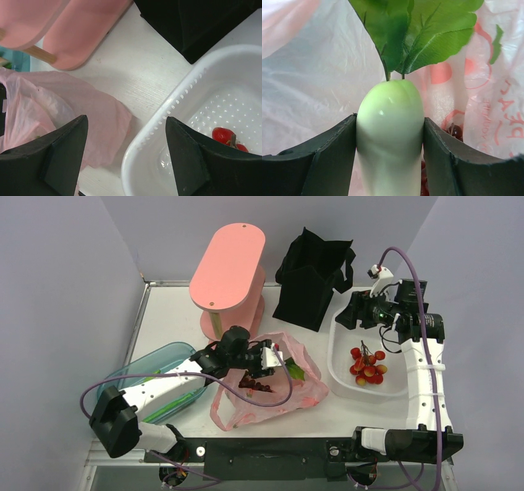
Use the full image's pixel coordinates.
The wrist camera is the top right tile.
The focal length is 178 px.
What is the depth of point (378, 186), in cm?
13.1
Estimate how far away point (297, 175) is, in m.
0.059
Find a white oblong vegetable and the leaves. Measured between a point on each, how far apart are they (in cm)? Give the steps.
White oblong vegetable: pixel (389, 139), depth ≈ 11.7 cm
Leaves: pixel (416, 33), depth ≈ 12.1 cm
Difference in the image plane ≈ 7.4 cm
Depth difference = 12.1 - 11.7 = 0.4 cm
Total distance = √(difference in the image plane² + depth difference²) = √(7.4² + 0.4²) = 7.4 cm
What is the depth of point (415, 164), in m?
0.130
